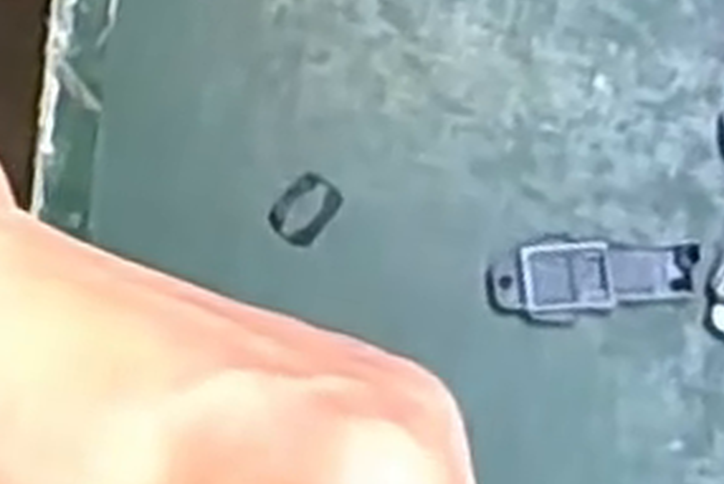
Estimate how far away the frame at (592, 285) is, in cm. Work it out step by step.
Edges: (485, 279), (695, 279)
True size ≈ 4.1 cm
Apparent size = 695 - 485 = 210 px
Focal length ≈ 1600 px
Distance = focal length · true size / apparent size = 1600 · 4.1 / 210 = 31.2 cm
